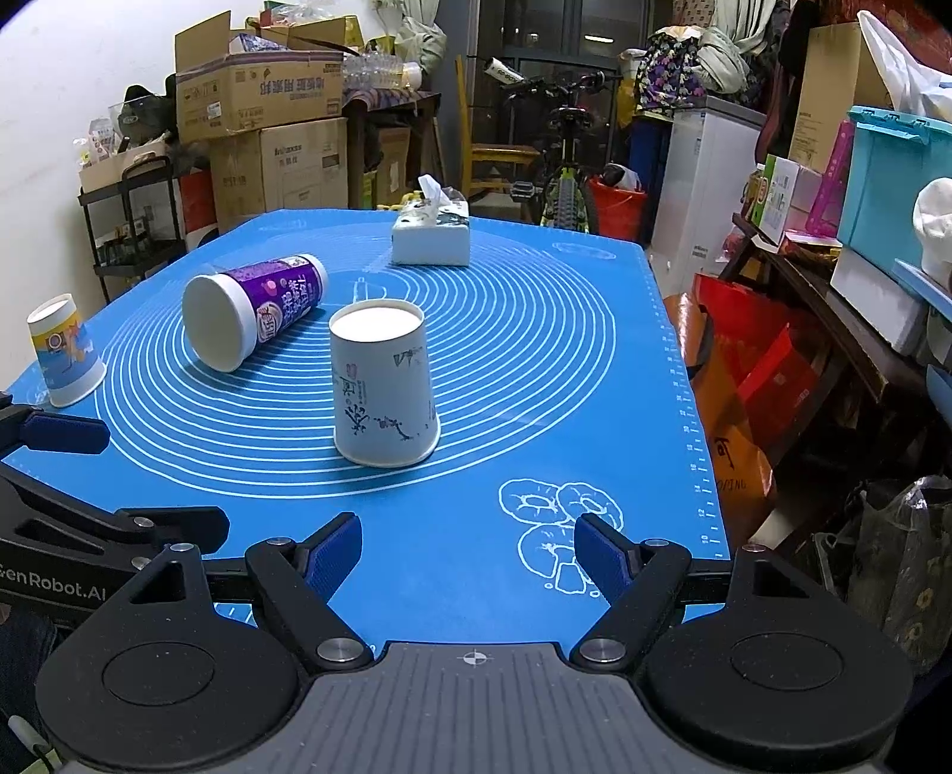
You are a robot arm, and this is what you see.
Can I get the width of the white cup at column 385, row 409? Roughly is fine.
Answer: 5 centimeters.
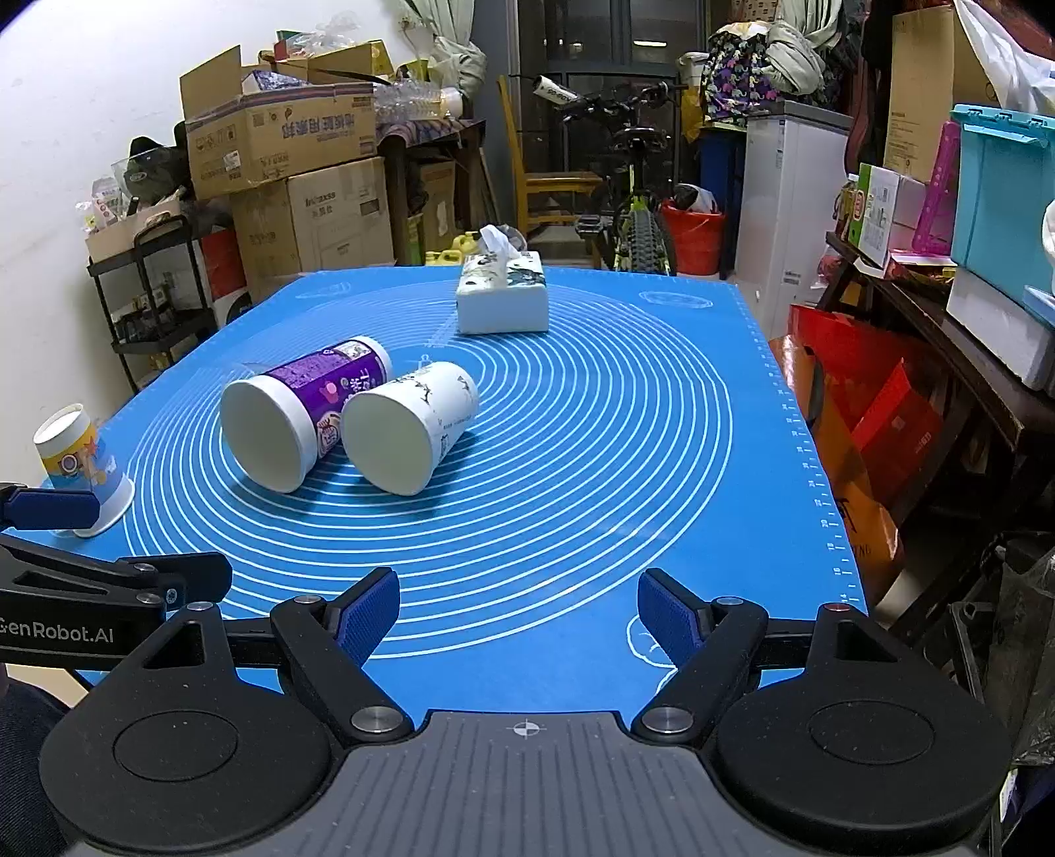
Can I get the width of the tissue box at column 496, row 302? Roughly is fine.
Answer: 9 centimeters.
